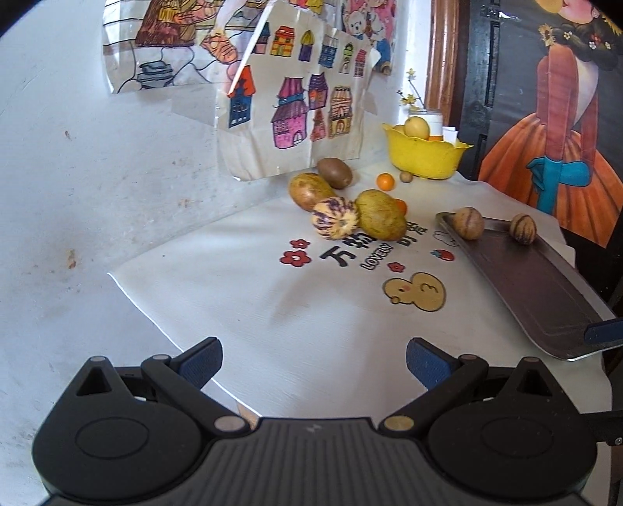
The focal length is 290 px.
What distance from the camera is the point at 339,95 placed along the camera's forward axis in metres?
0.46

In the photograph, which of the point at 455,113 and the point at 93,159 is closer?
the point at 93,159

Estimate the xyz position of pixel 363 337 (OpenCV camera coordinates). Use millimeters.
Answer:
(38, 51, 215)

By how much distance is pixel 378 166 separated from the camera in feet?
2.14

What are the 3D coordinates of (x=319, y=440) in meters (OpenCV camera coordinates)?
(0.001, 0.036, 0.054)

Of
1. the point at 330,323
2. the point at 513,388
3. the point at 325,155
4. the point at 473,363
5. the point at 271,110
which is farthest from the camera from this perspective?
the point at 325,155

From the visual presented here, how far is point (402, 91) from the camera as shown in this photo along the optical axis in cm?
60.8

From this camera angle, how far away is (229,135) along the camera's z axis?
318 millimetres

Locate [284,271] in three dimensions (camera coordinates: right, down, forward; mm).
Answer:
(-29, 0, 279)

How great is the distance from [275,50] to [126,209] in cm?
27.5

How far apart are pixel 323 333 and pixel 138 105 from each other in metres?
0.28

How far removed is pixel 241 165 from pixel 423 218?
27.8cm

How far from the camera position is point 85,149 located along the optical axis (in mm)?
187

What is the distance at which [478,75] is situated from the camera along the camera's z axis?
0.66 metres

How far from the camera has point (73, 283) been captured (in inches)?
8.74

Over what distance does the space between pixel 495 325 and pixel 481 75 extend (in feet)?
2.90

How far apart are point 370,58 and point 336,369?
58.2 cm

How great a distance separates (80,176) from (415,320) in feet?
1.10

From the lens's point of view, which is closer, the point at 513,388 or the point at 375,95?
the point at 513,388

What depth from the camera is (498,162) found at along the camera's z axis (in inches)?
30.59

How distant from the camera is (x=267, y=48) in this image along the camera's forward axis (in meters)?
0.29

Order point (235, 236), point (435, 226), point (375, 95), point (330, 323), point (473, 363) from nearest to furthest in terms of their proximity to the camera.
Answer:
point (473, 363) < point (330, 323) < point (235, 236) < point (435, 226) < point (375, 95)

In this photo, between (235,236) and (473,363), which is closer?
(473,363)
